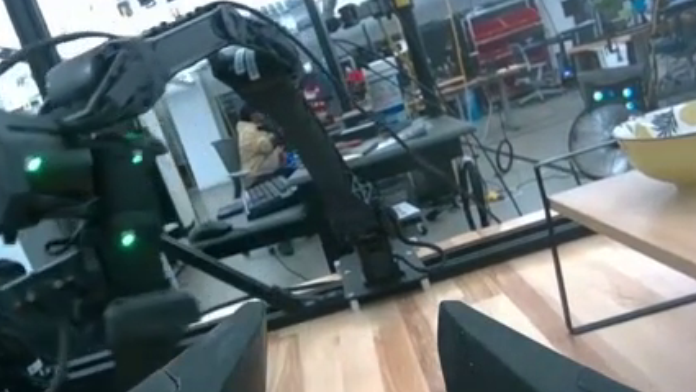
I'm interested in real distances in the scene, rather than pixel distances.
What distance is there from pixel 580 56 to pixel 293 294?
3.839 metres

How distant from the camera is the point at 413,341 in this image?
0.640 m

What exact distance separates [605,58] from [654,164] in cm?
408.1

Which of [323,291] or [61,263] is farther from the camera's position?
[323,291]

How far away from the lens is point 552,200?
1.676 ft

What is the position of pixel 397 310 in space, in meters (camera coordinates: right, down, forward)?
(0.067, 0.161, 0.746)

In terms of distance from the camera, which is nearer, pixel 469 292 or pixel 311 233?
pixel 469 292

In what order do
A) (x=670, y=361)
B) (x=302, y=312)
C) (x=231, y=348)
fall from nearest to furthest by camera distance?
(x=231, y=348), (x=670, y=361), (x=302, y=312)

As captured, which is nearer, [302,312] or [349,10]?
[302,312]

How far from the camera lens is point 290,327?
0.798 meters

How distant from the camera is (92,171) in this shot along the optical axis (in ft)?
1.218

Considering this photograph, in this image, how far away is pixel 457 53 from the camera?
4.155 meters

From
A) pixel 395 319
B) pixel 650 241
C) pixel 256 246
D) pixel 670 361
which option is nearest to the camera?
pixel 650 241

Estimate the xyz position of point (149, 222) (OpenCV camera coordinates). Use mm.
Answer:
(-152, 20, 394)

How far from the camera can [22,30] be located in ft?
2.323

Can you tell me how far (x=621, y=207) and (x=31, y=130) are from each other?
17.15 inches

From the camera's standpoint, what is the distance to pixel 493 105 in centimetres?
419.8

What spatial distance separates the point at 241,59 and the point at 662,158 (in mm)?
415

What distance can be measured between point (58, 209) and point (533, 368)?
34.8 centimetres

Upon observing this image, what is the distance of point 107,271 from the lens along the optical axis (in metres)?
0.372

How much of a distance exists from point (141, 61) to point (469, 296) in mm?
510

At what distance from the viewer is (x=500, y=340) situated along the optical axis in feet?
0.283

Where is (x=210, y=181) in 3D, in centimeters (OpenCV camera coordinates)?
(-108.6, -11.5, 412.5)
